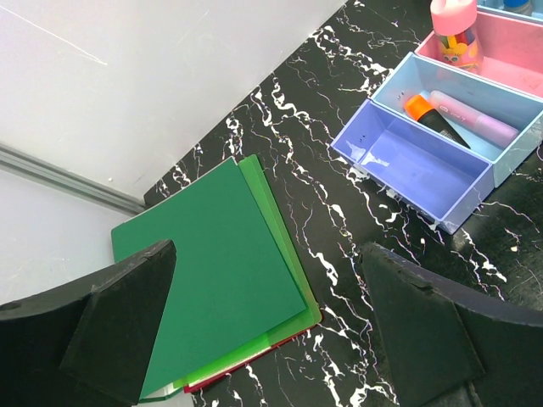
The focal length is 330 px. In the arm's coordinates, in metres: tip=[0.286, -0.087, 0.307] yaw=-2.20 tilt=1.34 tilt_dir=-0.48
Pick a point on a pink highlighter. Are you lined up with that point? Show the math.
Pink highlighter: pixel (485, 126)
Where the gripper would land if lowered straight down: (410, 315)
Error right in the picture ~ 0.122 m
Error up in the picture ~ 0.200 m
Picture right, in the arm's axes = (cos(yaw), sin(yaw)) = (cos(-2.20), sin(-2.20)) = (-0.589, -0.808)
Picture up, in the arm's axes = (-sin(yaw), cos(yaw)) = (0.808, -0.589)
Move = error right * picture right + error up * picture up = 0.122 * (-0.589, -0.808) + 0.200 * (0.808, -0.589) = (0.090, -0.216) m
Goal = tip + move = (0.286, -0.087) + (0.090, -0.216) = (0.376, -0.303) m
Length of the move = sqrt(0.090**2 + (-0.216)**2) = 0.234 m
Lined up (within 0.02 m)? 0.234 >= 0.02, so no
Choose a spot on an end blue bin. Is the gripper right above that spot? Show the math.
End blue bin: pixel (439, 178)
Where the gripper would land if lowered straight down: (410, 315)
Error right in the picture ~ 0.062 m
Error up in the picture ~ 0.158 m
Picture right, in the arm's axes = (cos(yaw), sin(yaw)) = (cos(-2.20), sin(-2.20)) = (-0.589, -0.808)
Picture up, in the arm's axes = (-sin(yaw), cos(yaw)) = (0.808, -0.589)
Move = error right * picture right + error up * picture up = 0.062 * (-0.589, -0.808) + 0.158 * (0.808, -0.589) = (0.091, -0.143) m
Goal = tip + move = (0.286, -0.087) + (0.091, -0.143) = (0.377, -0.230) m
Length of the move = sqrt(0.091**2 + (-0.143)**2) = 0.169 m
Lined up (within 0.02 m)? 0.169 >= 0.02, so no
